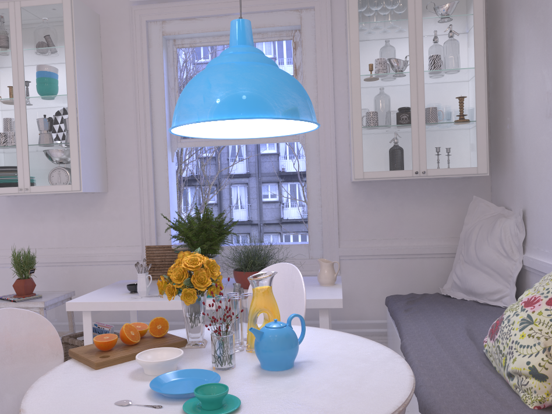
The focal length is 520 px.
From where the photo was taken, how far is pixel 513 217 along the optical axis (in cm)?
307

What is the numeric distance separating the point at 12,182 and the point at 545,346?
3.31 metres

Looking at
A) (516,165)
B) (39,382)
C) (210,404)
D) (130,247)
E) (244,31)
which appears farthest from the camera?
(130,247)

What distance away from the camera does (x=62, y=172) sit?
137 inches

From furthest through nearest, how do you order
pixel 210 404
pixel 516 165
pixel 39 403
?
pixel 516 165, pixel 39 403, pixel 210 404

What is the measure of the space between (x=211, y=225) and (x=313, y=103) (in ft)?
3.93

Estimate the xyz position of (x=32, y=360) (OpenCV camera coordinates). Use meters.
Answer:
(-0.80, 0.50, 1.68)

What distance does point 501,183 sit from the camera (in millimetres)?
3318

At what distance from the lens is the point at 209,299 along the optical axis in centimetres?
277

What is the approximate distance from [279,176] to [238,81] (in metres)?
5.34

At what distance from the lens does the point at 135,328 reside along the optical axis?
1854 mm

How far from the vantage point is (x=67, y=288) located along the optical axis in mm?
3905

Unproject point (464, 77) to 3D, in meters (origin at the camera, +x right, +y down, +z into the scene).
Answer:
(1.14, -0.78, 3.15)

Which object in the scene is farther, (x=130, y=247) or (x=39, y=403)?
(x=130, y=247)

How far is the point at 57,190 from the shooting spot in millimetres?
3475

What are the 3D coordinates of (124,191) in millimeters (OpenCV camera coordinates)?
(-1128, -117, 3834)

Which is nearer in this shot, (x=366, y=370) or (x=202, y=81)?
(x=366, y=370)

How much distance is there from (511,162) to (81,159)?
9.01 ft

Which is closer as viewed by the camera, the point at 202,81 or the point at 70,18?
the point at 202,81

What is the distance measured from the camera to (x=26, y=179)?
11.5 feet

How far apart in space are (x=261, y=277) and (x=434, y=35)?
7.12 ft

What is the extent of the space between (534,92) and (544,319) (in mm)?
1519

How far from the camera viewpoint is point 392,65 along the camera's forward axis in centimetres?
320
